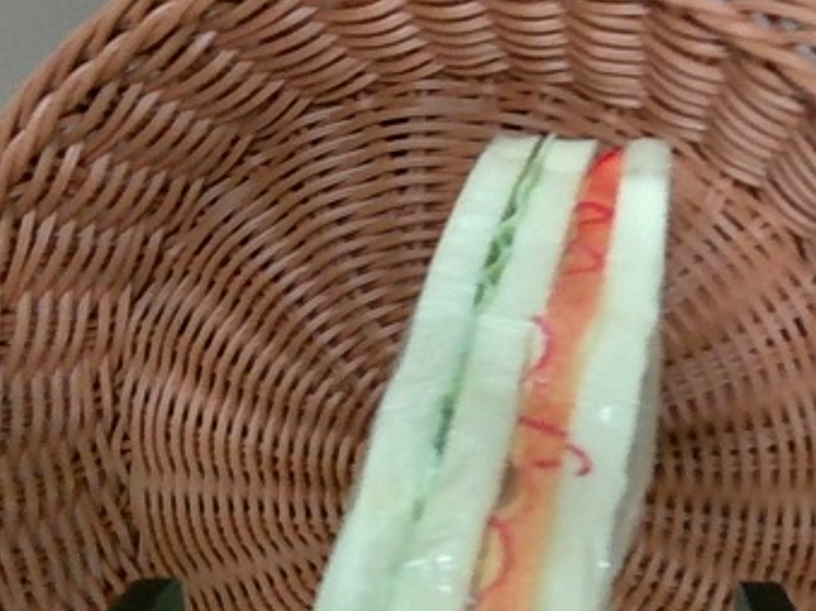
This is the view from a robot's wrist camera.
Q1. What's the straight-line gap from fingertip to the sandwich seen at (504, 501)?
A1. 1.8 centimeters

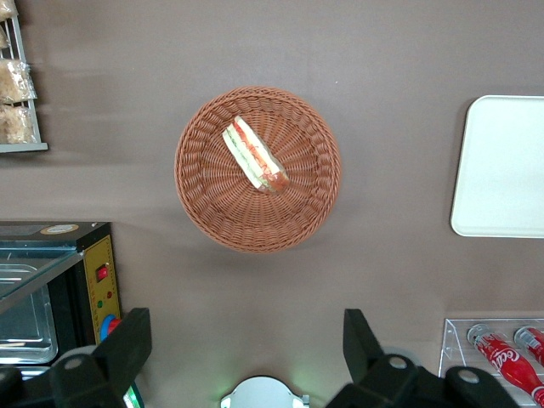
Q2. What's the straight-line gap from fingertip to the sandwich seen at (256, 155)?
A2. 38.5 centimeters

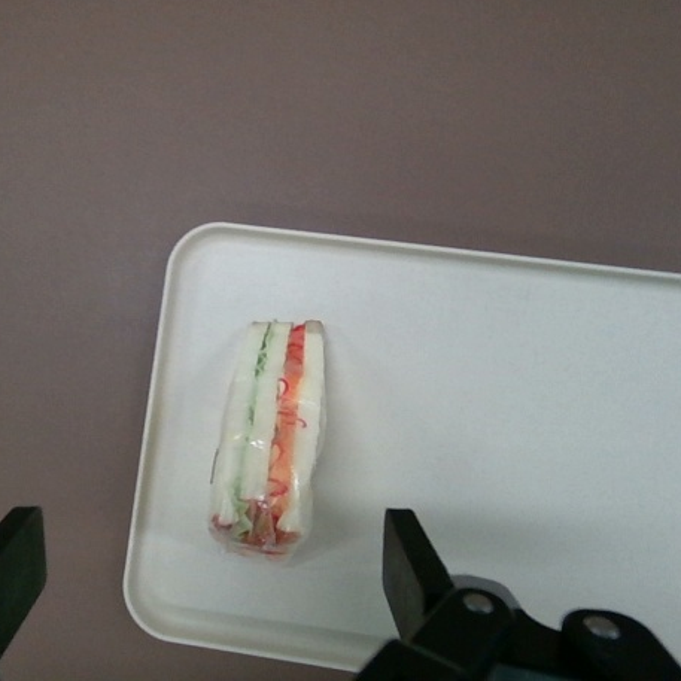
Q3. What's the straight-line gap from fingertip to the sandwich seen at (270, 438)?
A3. 15.3 centimeters

